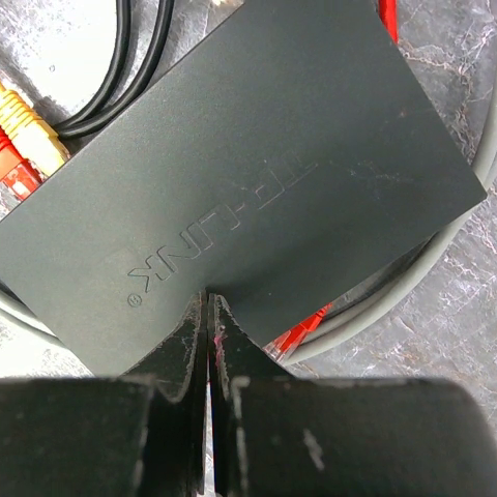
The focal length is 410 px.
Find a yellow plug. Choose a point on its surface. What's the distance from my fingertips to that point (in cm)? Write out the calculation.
Where the fingertips would meet: pixel (209, 306), depth ≈ 14.9 cm
Yellow plug: pixel (28, 132), depth ≈ 14.2 cm
Ahead = object depth − fingertip depth = 14.2 − 14.9 = -0.7 cm
Right of the fingertips ≈ -6.4 cm
Down from the fingertips ≈ -6.2 cm
Total distance = √(ahead² + right² + down²) = √((-0.7)² + (-6.4)² + (-6.2)²) = 8.9 cm
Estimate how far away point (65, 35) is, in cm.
15.4
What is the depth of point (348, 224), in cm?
14.1
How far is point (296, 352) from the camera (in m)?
0.19
